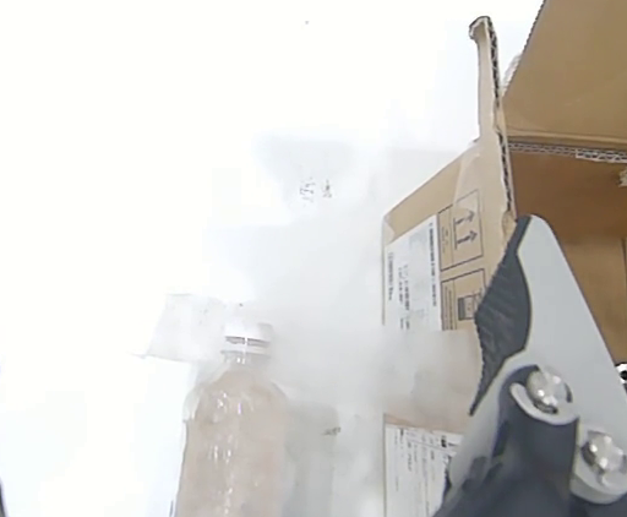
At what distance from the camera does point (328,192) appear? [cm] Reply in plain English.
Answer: Relative to the camera, point (328,192) sits at a depth of 43.5 cm.
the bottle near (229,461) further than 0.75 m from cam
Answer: nope
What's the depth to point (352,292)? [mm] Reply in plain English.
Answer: The distance from the camera to point (352,292) is 426 mm.
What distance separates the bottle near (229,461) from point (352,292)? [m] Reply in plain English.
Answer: distance from the bottle near (229,461) to point (352,292) is roughly 0.139 m
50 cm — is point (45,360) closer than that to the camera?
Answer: yep
